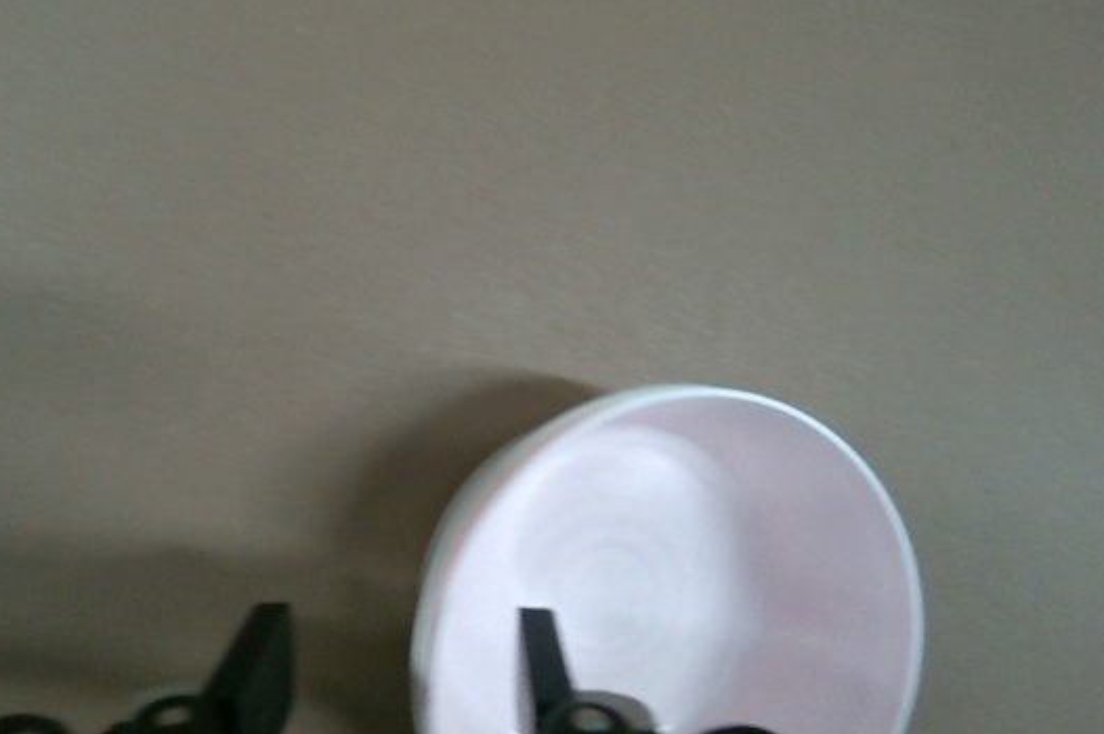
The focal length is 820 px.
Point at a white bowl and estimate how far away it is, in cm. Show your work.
Pixel: (714, 550)
Endpoints: (412, 647), (916, 569)
Size in the image = sqrt((916 - 412)^2 + (647 - 569)^2) = 510 px
Actual size ≈ 12.0 cm
Depth = focal length * actual size / size in the image = 820 * 12.0 / 510 = 19.3 cm
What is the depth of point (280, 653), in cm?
15.1
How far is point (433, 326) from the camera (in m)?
0.208
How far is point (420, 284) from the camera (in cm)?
20.7
